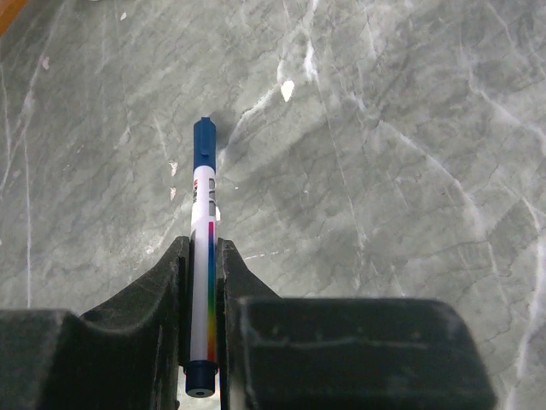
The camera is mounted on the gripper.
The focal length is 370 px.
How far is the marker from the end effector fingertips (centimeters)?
5 cm.
